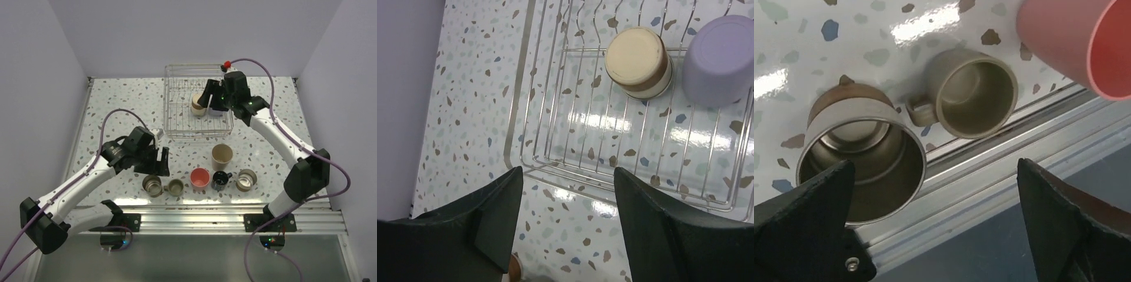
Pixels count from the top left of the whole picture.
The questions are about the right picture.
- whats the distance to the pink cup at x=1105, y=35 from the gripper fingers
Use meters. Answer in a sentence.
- The distance separating the pink cup at x=1105, y=35 from the fingertips is 0.189 m.
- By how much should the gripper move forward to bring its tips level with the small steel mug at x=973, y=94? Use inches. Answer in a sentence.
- Looking down the gripper's axis, the fingertips are behind the small steel mug at x=973, y=94 by 4.7 in.
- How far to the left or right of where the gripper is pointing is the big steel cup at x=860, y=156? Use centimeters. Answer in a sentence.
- The side offset from the fingertips to the big steel cup at x=860, y=156 works out to 6.9 cm left.
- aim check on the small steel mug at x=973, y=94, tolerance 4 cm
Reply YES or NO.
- NO.
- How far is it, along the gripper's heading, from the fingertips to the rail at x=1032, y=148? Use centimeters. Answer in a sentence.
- Moving straight along its axis, the tool tip reaches the level of the rail at x=1032, y=148 after 12.0 cm.
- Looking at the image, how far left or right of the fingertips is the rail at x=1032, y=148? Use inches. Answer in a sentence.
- The sideways correction needed to align the end effector with the rail at x=1032, y=148 is 3.7 in right.
